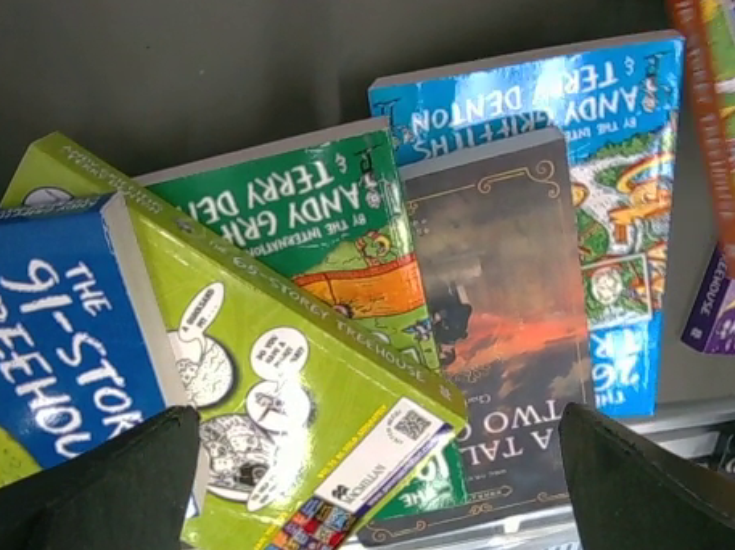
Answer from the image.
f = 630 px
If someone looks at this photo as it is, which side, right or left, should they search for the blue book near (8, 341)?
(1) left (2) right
1
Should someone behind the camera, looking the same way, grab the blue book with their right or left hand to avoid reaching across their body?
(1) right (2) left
2
